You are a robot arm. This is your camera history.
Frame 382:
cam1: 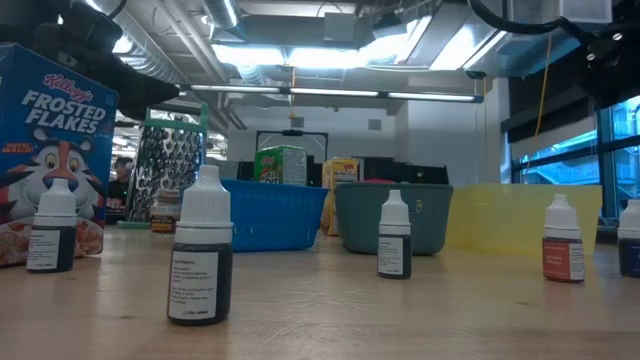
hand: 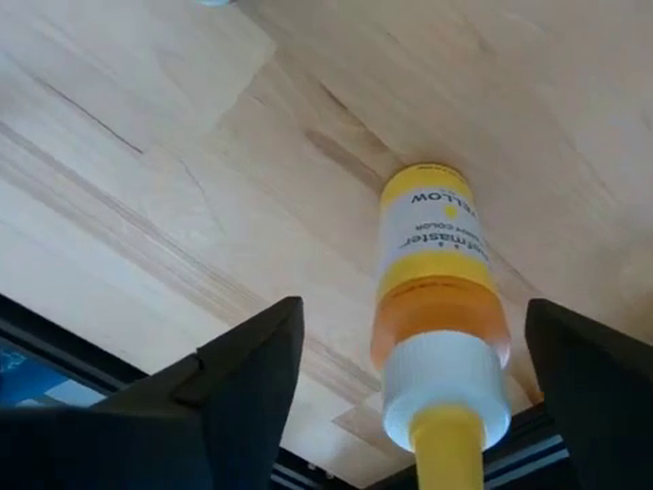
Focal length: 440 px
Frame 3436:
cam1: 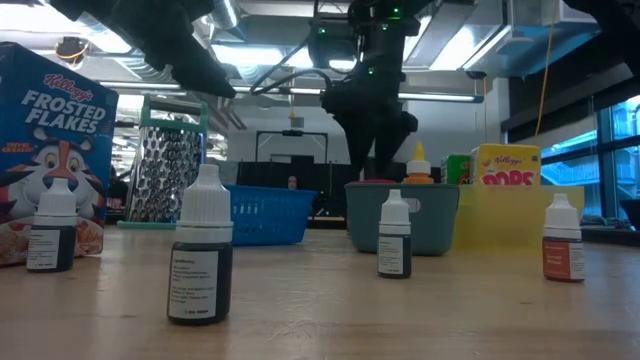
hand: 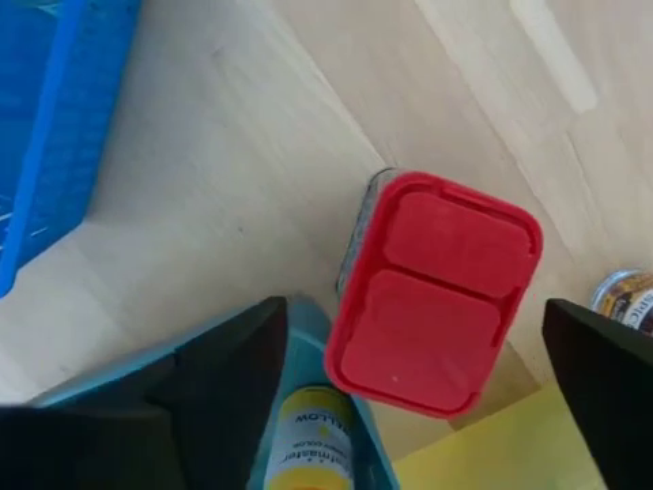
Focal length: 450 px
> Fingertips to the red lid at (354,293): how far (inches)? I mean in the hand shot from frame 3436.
0.9 in.
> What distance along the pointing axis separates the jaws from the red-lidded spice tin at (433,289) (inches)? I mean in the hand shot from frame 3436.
0.5 in.
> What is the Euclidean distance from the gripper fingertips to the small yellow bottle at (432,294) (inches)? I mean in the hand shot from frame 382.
0.4 in.
